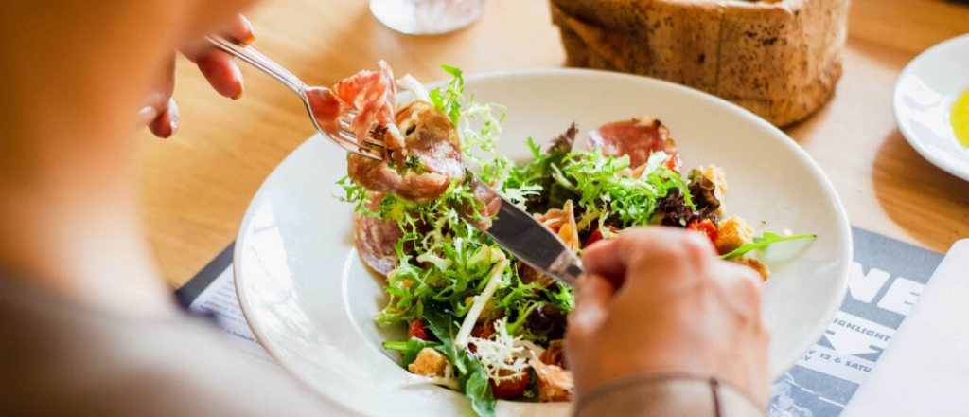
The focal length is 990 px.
Report the depth value at the cured meat slice at (424, 152). Give it in m. Format: JSON
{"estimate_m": 0.492}
Depth reading at the silver knife? Give it in m. Format: JSON
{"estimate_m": 0.472}
What depth would a depth sensor at the camera report for the point at (36, 313)? Give it in m. Format: JSON
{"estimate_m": 0.274}
Determine the distance from the shaved cheese at (481, 300) to the cured meat slice at (424, 152). Give it in m. Format: JSON
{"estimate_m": 0.081}
Based on this photo, what's the distance between the point at (36, 313) and the silver knife at (523, 235)? Give it in m. Format: JSON
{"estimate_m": 0.244}
Let me know the depth of the shaved cheese at (481, 300). Give it in m. Format: JSON
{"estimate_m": 0.505}
Tell me the distance between the camera and the silver fork. Give it in m. Format: JSON
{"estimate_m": 0.475}
The point at (804, 244) vs the point at (518, 126): is the first one farther from the camera? Format: JSON
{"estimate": false}
